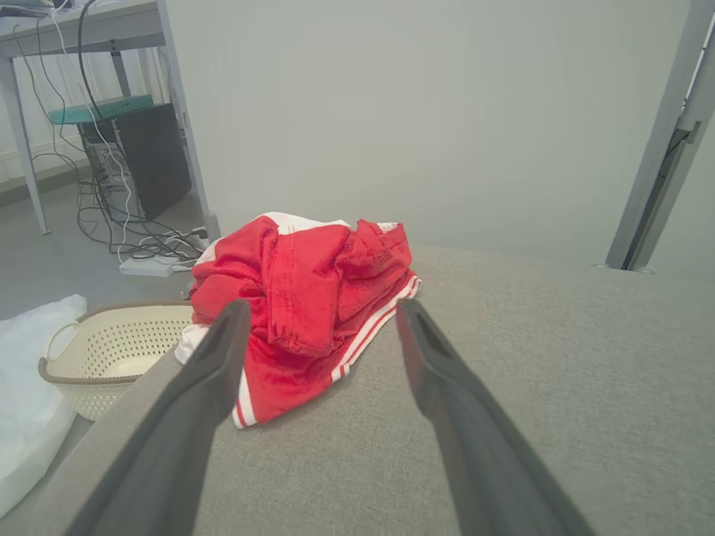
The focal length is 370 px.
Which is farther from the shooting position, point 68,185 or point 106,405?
point 68,185

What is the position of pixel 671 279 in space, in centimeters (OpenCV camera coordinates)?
(36.3, 1.4, 43.8)

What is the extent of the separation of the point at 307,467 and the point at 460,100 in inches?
26.09

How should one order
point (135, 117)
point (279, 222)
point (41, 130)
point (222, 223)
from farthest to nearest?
point (41, 130), point (135, 117), point (222, 223), point (279, 222)

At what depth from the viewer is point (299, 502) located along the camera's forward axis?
0.716ft

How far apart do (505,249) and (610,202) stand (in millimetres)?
193

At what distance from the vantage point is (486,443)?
0.064 metres

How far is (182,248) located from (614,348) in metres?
1.367

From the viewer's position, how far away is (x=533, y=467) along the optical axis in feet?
0.197

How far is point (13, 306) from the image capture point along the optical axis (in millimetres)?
1089

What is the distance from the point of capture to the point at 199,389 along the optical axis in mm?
69

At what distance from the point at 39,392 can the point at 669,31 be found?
130.4cm

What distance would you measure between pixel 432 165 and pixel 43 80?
8.247ft

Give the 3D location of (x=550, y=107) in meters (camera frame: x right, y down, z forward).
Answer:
(0.323, -0.270, 0.644)

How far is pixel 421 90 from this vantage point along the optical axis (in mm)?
701

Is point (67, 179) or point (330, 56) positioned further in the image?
point (67, 179)

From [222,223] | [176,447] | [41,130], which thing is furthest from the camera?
[41,130]

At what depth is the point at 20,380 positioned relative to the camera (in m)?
0.744

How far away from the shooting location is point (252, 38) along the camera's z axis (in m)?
0.763

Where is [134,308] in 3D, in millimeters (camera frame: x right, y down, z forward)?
(-504, 92, 786)

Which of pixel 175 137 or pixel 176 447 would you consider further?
pixel 175 137

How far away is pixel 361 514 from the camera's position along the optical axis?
0.694 ft

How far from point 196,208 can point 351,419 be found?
1.757 meters
